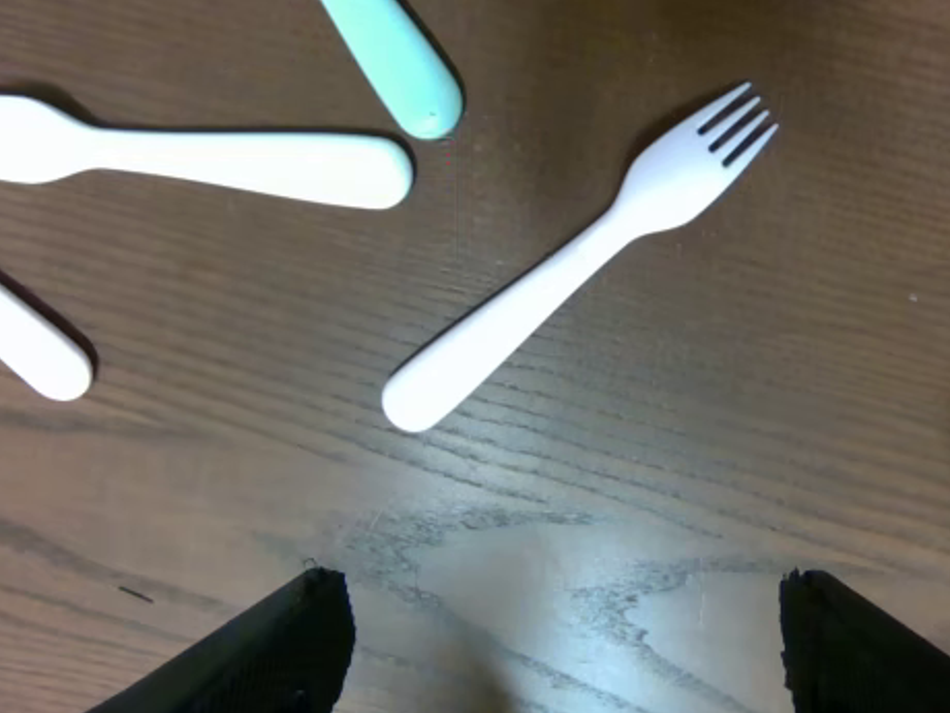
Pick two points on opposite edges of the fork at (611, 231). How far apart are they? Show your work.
Real size ≈ 15.7 cm
Opposite edges: (388, 418), (753, 114)
Size in pixels = √((753 - 388)² + (418 - 114)²) = 475 px
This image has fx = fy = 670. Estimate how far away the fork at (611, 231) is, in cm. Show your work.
Distance = focal length × real size / size in pixels = 670 × 15.7 / 475 = 22.1 cm
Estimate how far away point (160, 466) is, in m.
0.244
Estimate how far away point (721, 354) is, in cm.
22.9
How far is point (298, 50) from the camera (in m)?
0.210
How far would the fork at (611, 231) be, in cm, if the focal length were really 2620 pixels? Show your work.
Distance = focal length × real size / size in pixels = 2620 × 15.7 / 475 = 86.6 cm
